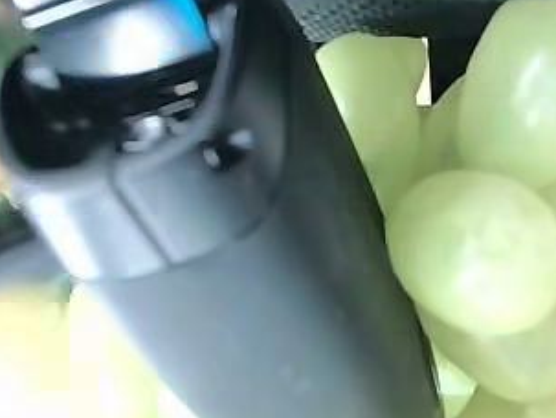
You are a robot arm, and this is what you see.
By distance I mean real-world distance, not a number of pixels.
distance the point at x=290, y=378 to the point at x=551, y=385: 1.6 inches
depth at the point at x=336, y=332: 2.8 inches
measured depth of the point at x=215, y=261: 2.4 inches
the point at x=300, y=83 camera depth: 2.4 inches
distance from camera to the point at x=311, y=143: 2.5 inches
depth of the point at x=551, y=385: 3.2 inches
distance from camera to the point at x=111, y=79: 2.5 inches
